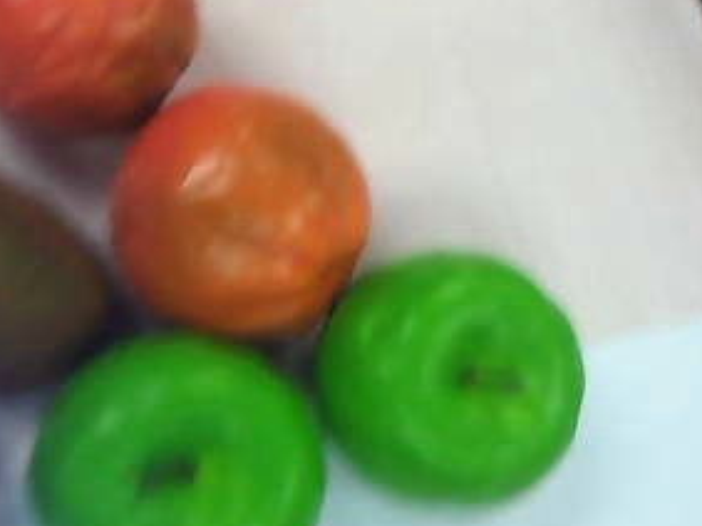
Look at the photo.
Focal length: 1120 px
Question: Tell me how far into the scene the apple @ (179,472) sits, measured from the camera. Measure in centimetres. No need to be exact.
Answer: 29

Question: Can you tell if the spot at (417,524) is closer to the camera than the spot at (207,239)? Reply YES or NO.
Answer: NO

Question: Straight-line distance, the spot at (435,26) to the apple @ (179,472) in centimetres? No need to be exact.
Answer: 19

Question: Camera-wise, the spot at (435,26) or the spot at (313,132), which is closer?
Answer: spot at (313,132)

Question: Work out how far the spot at (291,31) is from the camera's viewpoint. Measure in centimetres. No need to be exact.
Answer: 39

